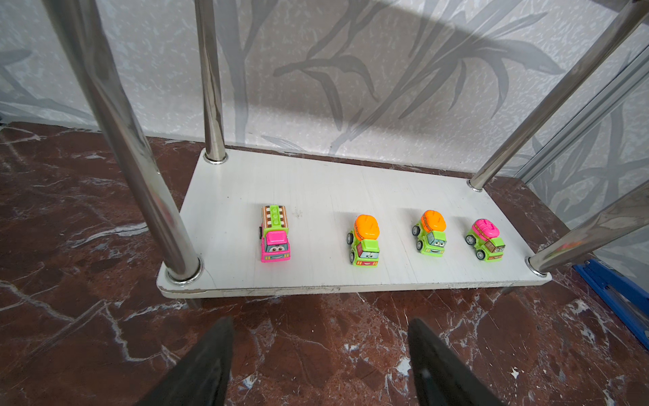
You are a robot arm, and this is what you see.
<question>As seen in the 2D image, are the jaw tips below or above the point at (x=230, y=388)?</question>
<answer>above</answer>
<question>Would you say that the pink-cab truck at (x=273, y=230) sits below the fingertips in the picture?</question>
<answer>no</answer>
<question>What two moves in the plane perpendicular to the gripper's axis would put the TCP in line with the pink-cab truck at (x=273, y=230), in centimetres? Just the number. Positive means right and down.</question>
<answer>[-4.7, 3.8]</answer>
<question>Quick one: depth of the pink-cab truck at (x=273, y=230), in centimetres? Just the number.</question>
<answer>22.7</answer>
